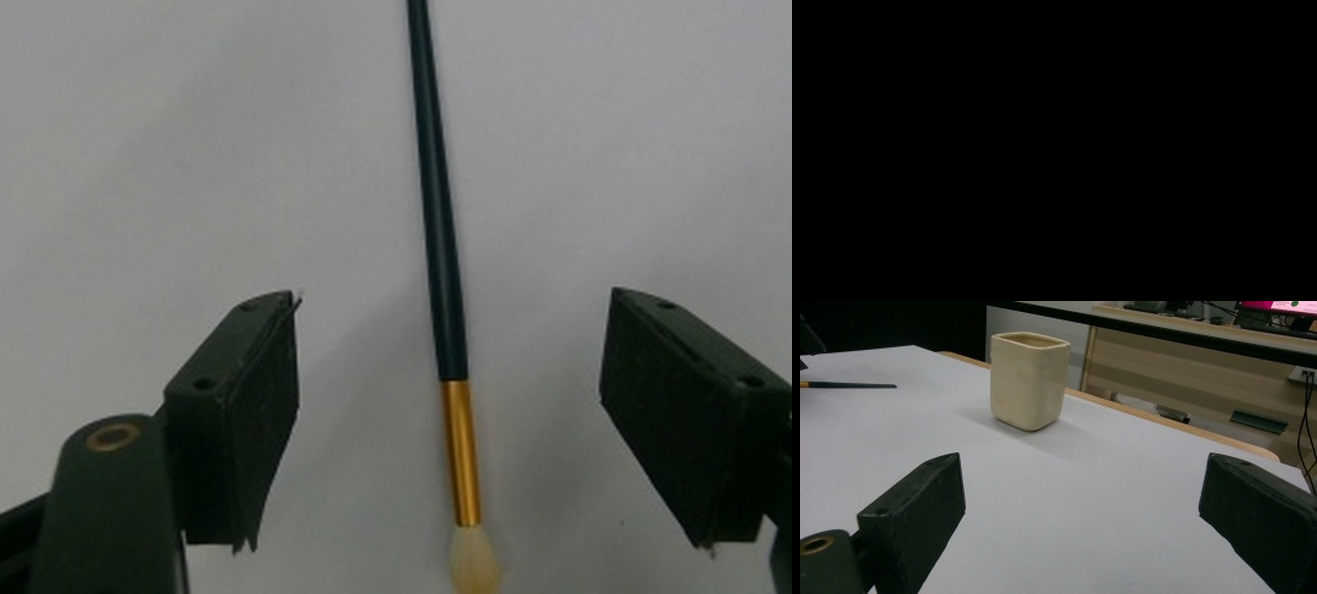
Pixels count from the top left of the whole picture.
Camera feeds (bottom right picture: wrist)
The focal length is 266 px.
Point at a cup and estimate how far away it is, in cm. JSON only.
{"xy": [1028, 380], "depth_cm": 30.1}
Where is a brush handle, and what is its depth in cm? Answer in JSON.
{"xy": [849, 384], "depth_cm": 39.6}
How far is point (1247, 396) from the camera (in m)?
1.184
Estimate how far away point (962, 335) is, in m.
1.572
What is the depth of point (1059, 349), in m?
0.307
